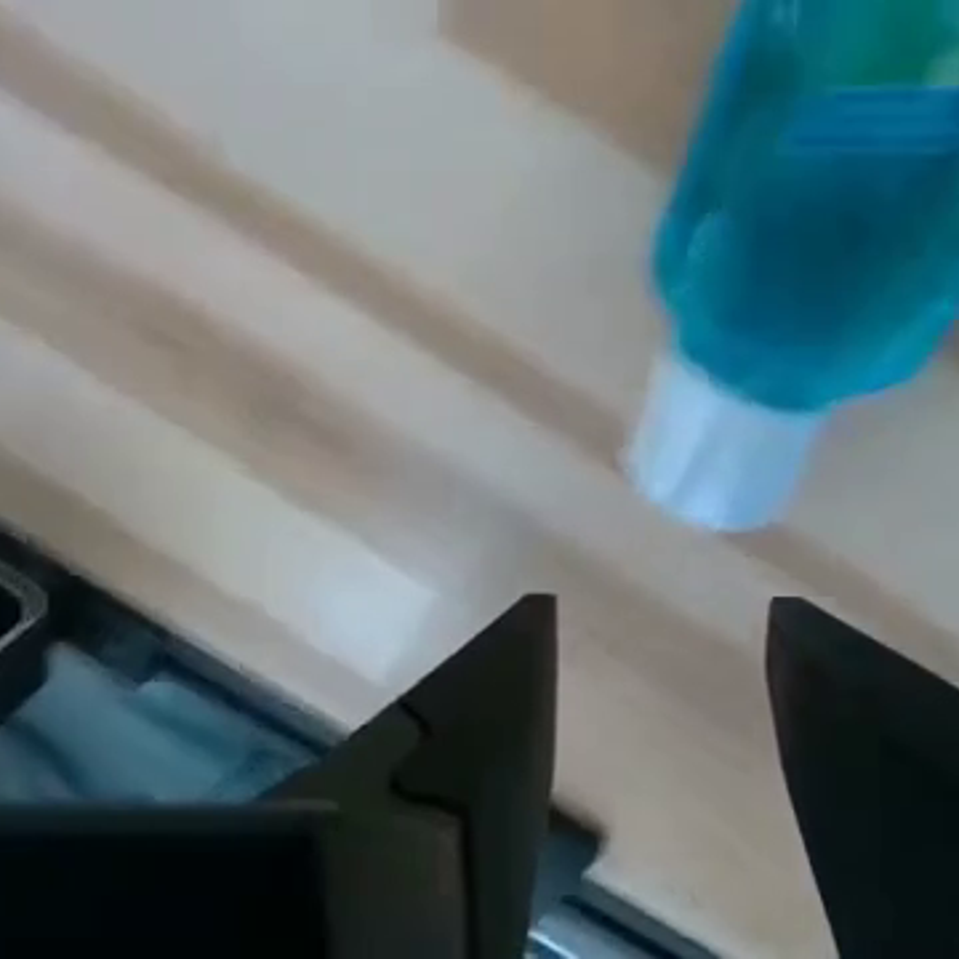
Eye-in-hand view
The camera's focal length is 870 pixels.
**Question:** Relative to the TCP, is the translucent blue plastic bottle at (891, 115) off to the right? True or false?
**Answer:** True.

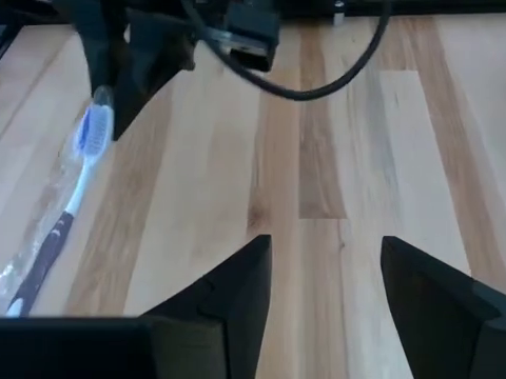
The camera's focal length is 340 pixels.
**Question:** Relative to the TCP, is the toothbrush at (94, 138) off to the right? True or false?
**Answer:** False.

